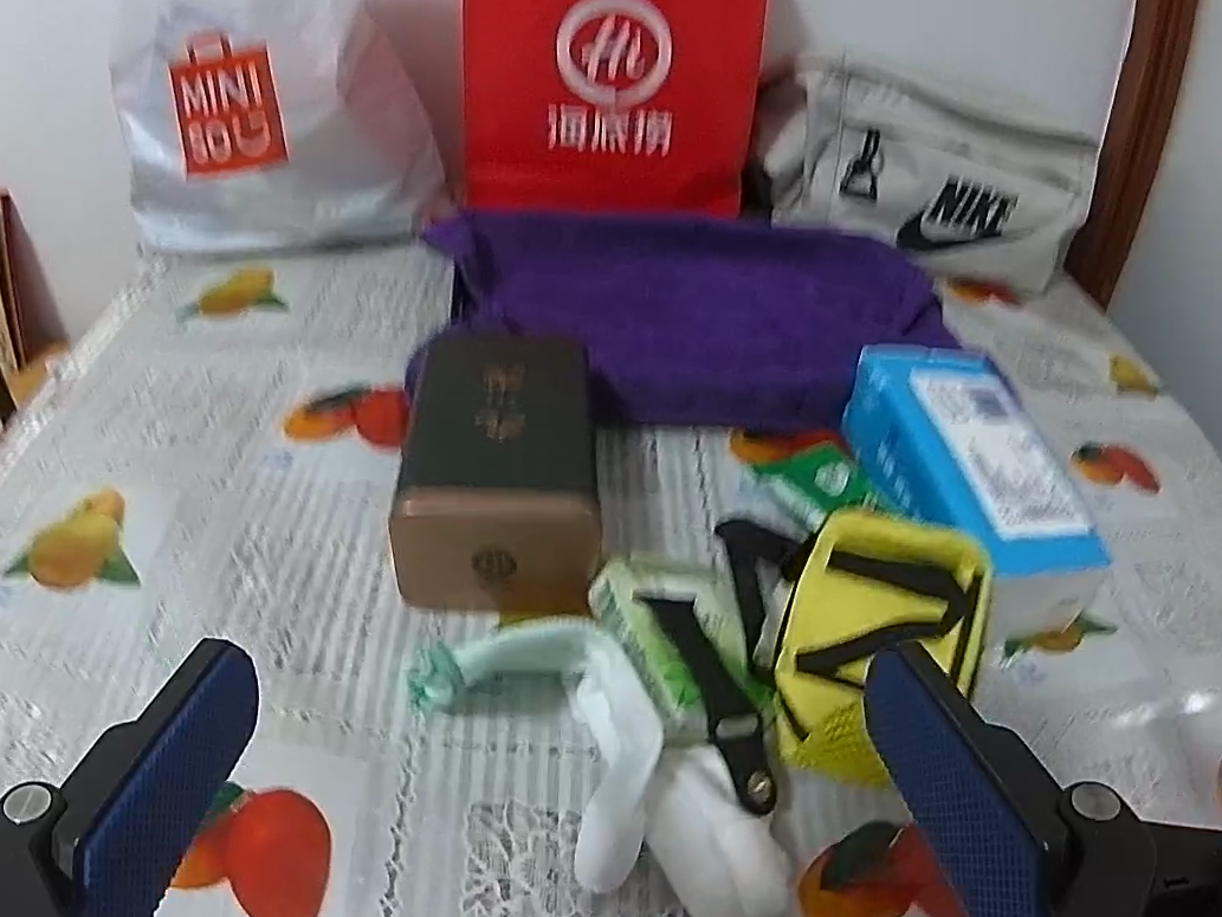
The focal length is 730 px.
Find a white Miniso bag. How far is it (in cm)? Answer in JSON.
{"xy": [257, 56], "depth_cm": 40.4}
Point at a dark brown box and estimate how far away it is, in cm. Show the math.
Location: (499, 470)
Endpoints: (401, 465), (598, 487)
Size in pixels = sqrt((598 - 401)**2 + (487 - 465)**2) = 198 px
Physical size ~ 7.7 cm
Distance = focal length * physical size / size in pixels = 730 * 7.7 / 198 = 28.4 cm
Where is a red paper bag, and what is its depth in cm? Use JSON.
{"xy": [618, 56], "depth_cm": 49.0}
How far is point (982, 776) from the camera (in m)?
0.071
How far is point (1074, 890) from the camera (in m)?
0.049
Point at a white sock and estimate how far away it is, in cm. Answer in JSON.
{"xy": [694, 813], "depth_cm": 21.0}
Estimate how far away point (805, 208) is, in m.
0.575
